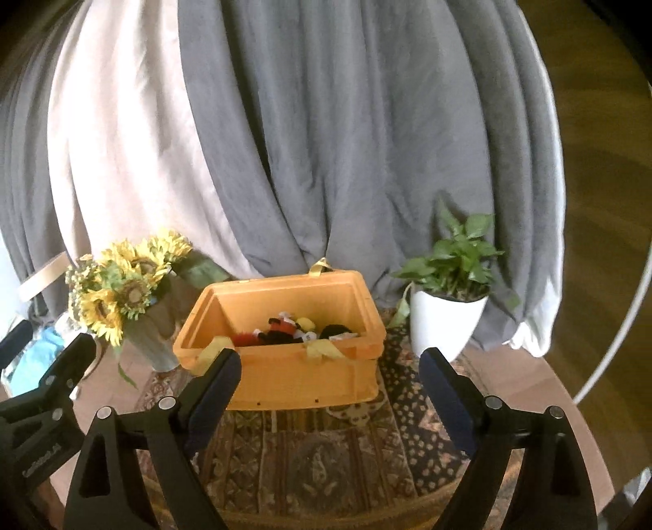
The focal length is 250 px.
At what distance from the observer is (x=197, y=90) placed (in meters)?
0.325

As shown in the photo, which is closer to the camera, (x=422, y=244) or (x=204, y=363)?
(x=204, y=363)

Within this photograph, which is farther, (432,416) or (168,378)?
(168,378)

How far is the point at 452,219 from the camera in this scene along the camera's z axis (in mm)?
370

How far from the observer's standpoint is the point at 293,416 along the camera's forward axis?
1.157ft

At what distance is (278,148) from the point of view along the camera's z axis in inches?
14.68

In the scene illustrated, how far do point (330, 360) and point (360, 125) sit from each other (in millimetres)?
337

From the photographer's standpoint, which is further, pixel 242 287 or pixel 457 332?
pixel 242 287

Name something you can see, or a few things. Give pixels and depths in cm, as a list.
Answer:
- brown paisley-patterned rug (326, 448): 30.4 cm
- orange bin (285, 379): 33.6 cm

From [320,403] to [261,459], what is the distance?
13.1 cm

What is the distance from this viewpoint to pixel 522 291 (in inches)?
13.83

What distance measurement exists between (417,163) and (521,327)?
0.397 metres

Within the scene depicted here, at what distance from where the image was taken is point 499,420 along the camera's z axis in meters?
0.057

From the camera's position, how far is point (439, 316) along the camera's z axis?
367 millimetres

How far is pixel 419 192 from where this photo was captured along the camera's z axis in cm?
41.7

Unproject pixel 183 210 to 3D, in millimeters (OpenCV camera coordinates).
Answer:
(-285, -135, 416)

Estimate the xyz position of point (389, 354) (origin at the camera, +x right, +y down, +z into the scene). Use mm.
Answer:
(115, 143, 463)

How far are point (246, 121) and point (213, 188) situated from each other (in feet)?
0.650
